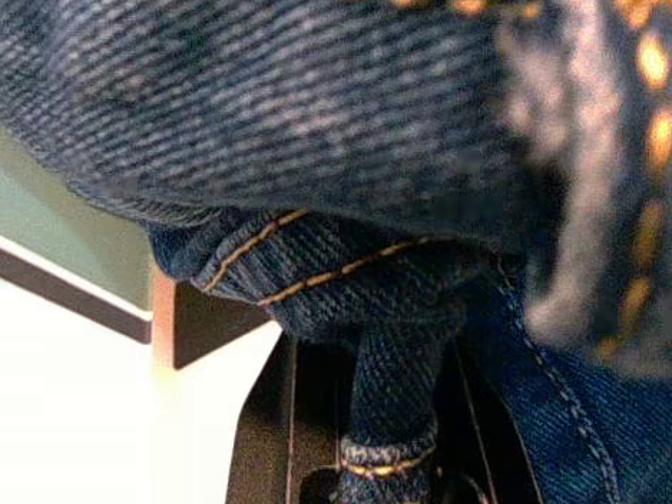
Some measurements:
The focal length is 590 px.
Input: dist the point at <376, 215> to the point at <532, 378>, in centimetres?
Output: 5.3cm
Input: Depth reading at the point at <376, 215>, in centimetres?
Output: 5.6cm
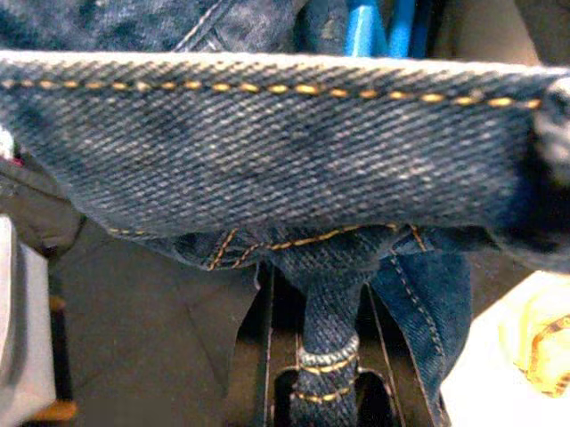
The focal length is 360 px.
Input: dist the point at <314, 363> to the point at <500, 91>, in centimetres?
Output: 5.1cm
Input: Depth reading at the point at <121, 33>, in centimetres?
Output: 9.3cm
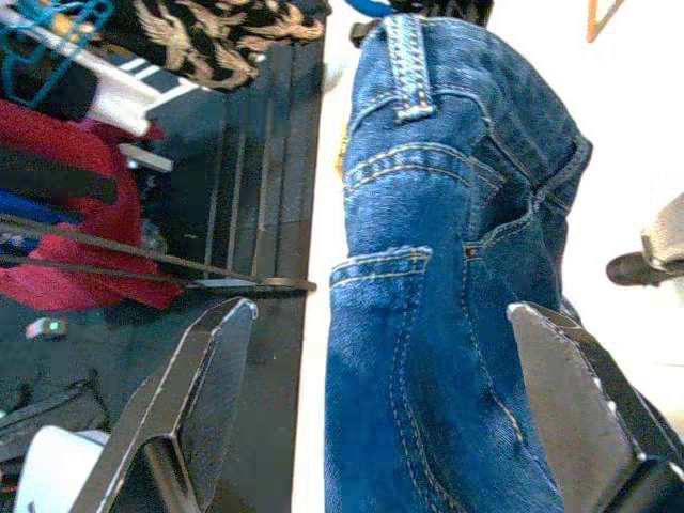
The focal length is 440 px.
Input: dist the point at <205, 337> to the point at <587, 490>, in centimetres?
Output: 7.5cm
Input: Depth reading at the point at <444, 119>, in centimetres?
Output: 17.2cm
